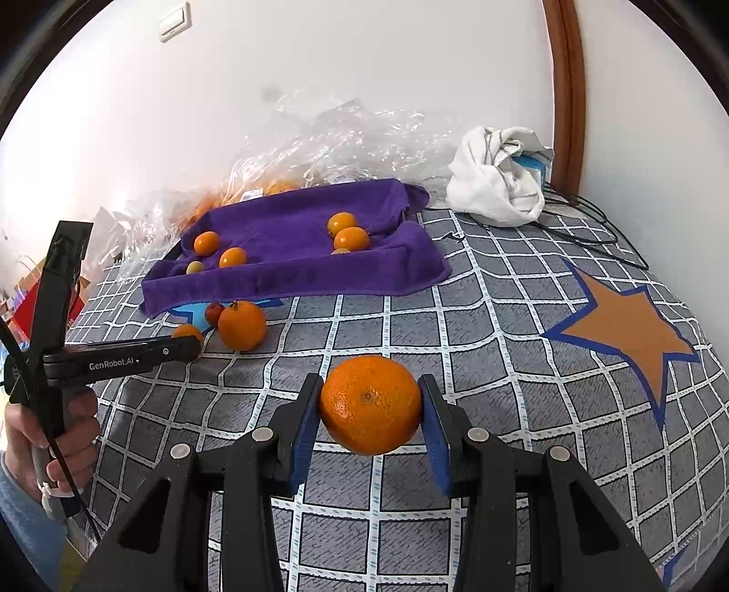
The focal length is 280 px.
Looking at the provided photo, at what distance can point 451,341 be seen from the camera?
198 mm

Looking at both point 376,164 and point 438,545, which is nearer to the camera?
point 438,545

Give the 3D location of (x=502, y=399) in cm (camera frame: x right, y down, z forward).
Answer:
(8.0, 5.4, 15.0)

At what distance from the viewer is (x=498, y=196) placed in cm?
28.2

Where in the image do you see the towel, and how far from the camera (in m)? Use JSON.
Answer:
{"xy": [292, 278], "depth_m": 0.252}

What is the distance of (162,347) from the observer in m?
0.16

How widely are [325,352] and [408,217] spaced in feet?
0.76

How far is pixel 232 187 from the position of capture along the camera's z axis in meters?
0.47

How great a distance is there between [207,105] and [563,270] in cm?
70.1

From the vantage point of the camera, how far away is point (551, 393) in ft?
0.49

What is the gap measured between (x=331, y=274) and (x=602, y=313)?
9.93 inches

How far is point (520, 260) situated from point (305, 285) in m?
0.22

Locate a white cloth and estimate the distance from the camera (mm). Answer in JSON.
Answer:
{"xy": [496, 178], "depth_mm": 282}

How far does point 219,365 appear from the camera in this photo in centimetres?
20.8

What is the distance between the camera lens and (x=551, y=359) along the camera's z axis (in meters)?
0.17

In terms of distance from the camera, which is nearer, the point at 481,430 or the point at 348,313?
the point at 481,430

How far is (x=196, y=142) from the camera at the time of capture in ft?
1.50

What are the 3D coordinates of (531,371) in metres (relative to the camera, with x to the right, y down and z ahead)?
(0.106, 0.041, 0.160)

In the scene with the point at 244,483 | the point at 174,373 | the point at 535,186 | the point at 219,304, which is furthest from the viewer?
the point at 535,186
